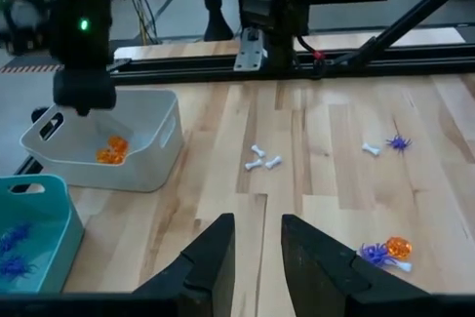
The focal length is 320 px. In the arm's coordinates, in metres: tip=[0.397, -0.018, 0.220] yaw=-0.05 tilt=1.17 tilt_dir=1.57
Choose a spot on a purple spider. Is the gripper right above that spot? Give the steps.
Purple spider: pixel (399, 143)
Spot straight below the gripper: below the picture
Offset right in the picture ≈ 0.205 m
Offset up in the picture ≈ 0.283 m
Picture right, in the arm's axes = (cos(yaw), sin(yaw)) = (cos(-0.05), sin(-0.05)) = (0.999, -0.050)
Picture up, in the arm's axes = (-sin(yaw), cos(yaw)) = (0.050, 0.999)
Move = offset right · picture right + offset up · picture up = 0.205 · (0.999, -0.050) + 0.283 · (0.050, 0.999) = (0.219, 0.272) m
Target = tip + move = (0.397, -0.018) + (0.219, 0.272) = (0.616, 0.254) m
Length of the move = √(0.219² + 0.272²) = 0.349 m
Lined up (within 0.02 m)? 0.349 ≥ 0.02, so no
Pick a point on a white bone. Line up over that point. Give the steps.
White bone: pixel (257, 149)
Spot straight below the gripper: below the picture
Offset right in the picture ≈ 0.006 m
Offset up in the picture ≈ 0.297 m
Picture right, in the arm's axes = (cos(yaw), sin(yaw)) = (cos(-0.05), sin(-0.05)) = (0.999, -0.050)
Picture up, in the arm's axes = (-sin(yaw), cos(yaw)) = (0.050, 0.999)
Move = offset right · picture right + offset up · picture up = 0.006 · (0.999, -0.050) + 0.297 · (0.050, 0.999) = (0.021, 0.296) m
Target = tip + move = (0.397, -0.018) + (0.021, 0.296) = (0.418, 0.278) m
Length of the move = √(0.021² + 0.296²) = 0.297 m
Lined up before the move (within 0.02 m)? 0.297 ≥ 0.02, so no
